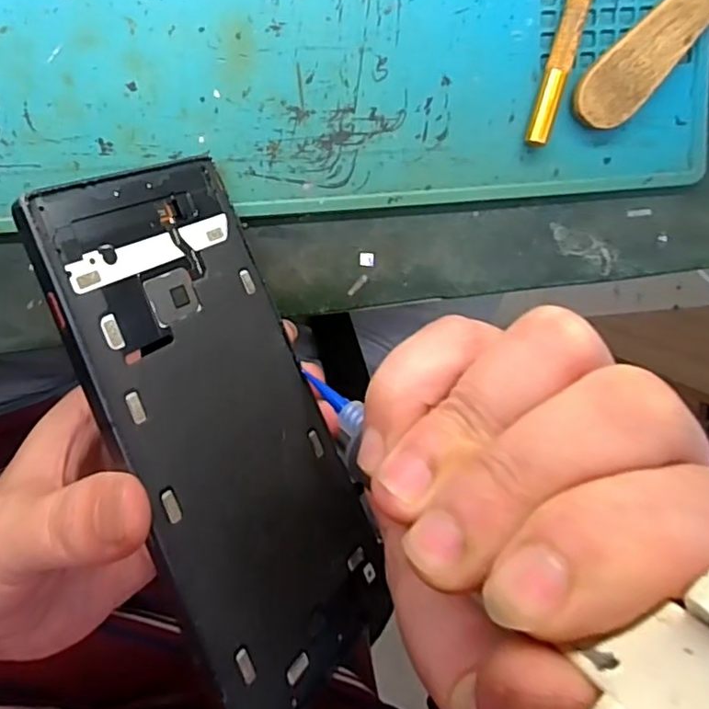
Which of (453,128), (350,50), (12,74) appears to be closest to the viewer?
(12,74)

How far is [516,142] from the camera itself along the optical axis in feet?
0.781

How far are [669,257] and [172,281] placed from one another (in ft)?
0.673

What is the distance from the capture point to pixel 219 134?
0.660 ft

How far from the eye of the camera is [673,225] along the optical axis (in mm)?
271

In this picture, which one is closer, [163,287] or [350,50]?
[163,287]

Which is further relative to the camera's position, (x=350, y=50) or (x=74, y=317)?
(x=350, y=50)

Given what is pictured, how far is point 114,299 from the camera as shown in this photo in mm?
160

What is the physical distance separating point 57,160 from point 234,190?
6.5 centimetres

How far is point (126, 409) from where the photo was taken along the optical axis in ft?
0.519

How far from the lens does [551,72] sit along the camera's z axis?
23.0cm

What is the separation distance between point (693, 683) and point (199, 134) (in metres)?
0.184

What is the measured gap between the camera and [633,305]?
1255mm

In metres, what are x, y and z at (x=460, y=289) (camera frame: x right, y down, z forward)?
(0.039, -0.029, 0.253)

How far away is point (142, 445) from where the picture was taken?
16.2cm

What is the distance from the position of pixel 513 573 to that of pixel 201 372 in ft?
0.330

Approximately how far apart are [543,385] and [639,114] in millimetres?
169

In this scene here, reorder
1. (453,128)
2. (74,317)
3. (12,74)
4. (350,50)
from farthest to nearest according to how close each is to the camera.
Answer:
(453,128) > (350,50) > (12,74) > (74,317)

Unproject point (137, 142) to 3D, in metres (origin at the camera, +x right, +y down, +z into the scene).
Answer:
(-0.078, -0.076, 0.192)

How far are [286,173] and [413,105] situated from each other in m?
0.055

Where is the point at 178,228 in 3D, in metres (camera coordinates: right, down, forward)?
(-0.058, -0.042, 0.183)

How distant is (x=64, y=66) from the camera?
17.6 centimetres

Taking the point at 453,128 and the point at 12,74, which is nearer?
the point at 12,74
